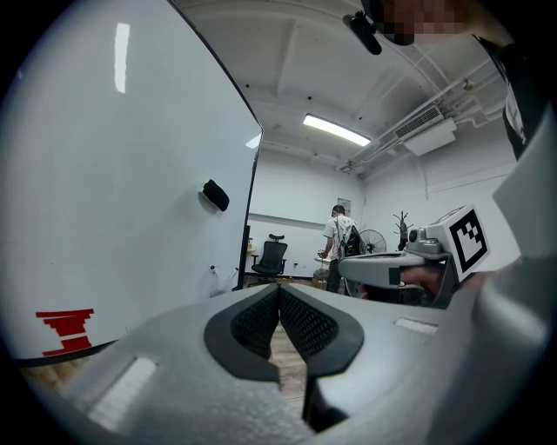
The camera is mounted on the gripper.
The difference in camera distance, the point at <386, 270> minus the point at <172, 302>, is -0.16 m.
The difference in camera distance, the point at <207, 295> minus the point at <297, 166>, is -2.74 m.
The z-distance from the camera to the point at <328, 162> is 3.19 m.
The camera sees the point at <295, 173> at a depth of 3.13 m.
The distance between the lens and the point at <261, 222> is 2.95 m.
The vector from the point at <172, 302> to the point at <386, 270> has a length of 0.48 m.
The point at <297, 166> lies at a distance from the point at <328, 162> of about 0.87 m.
